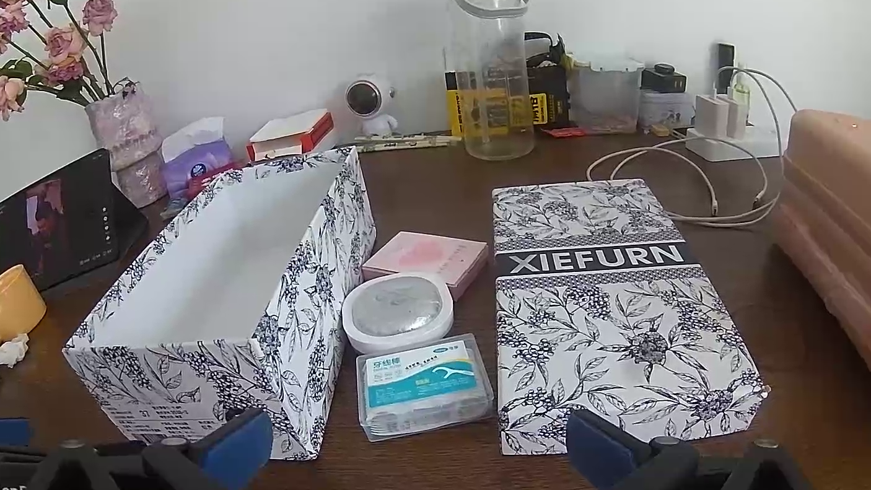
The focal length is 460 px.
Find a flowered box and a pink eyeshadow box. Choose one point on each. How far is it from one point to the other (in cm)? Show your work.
Flowered box: pixel (613, 321), depth: about 26.7 cm
Pink eyeshadow box: pixel (455, 260), depth: about 38.8 cm
Gap across the image: about 10.0 cm
Depth gap = 38.8 - 26.7 = 12.1 cm
Distance = sqrt(gap across the image^2 + depth gap^2) = sqrt(10.0^2 + 12.1^2) = 15.7 cm
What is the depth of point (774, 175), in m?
0.477
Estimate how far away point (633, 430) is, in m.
0.224
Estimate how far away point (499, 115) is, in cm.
57.7
